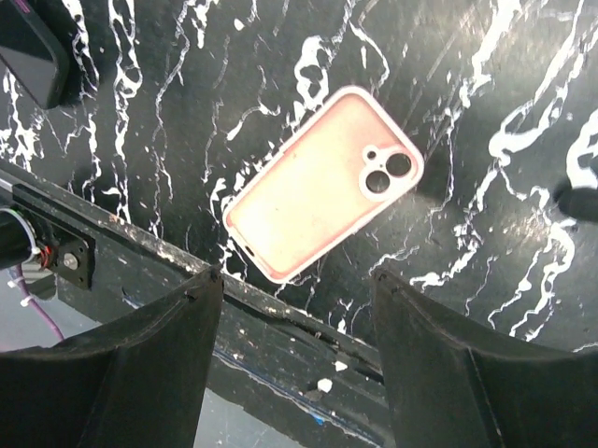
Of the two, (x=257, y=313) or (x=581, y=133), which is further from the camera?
(x=257, y=313)

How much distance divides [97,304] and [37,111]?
216 mm

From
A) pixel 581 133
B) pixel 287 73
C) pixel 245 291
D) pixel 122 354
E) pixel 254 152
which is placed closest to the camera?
pixel 122 354

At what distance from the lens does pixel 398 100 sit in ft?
0.743

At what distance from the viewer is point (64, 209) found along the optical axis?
39.7 centimetres

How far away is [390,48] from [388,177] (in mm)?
79

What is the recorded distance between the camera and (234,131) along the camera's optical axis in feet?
0.910

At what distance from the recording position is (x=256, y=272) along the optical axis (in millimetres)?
315

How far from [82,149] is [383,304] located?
13.34 inches

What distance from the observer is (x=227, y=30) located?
253 millimetres

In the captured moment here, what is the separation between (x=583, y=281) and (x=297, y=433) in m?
0.284

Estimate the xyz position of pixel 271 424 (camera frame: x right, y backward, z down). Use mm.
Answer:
(-29, -374, 202)

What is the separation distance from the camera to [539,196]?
0.214 metres

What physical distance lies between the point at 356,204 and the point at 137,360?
20.2 centimetres

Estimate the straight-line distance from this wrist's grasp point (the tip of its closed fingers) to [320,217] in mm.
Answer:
125

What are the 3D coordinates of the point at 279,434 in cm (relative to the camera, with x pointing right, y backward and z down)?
(-2.0, -37.5, 21.3)

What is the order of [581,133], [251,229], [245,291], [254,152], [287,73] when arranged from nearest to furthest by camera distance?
[581,133] → [287,73] → [254,152] → [251,229] → [245,291]

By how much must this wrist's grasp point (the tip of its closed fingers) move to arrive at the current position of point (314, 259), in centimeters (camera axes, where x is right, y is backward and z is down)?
(1.3, -13.0, 0.5)

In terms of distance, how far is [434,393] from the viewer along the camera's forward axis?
0.079m

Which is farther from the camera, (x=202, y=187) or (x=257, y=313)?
(x=257, y=313)

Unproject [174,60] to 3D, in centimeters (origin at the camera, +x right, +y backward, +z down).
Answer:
(-9.5, -27.7, -12.8)

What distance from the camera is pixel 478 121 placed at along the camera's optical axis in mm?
214

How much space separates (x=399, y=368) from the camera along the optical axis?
4.21 inches

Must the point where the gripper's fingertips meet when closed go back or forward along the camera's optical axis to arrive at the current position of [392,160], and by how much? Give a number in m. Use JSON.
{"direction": "forward", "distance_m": 0.090}

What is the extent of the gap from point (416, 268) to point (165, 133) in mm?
225

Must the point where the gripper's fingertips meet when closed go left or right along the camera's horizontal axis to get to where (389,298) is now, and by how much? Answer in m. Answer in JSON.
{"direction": "right", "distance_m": 0.031}

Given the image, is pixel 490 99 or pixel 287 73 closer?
pixel 490 99
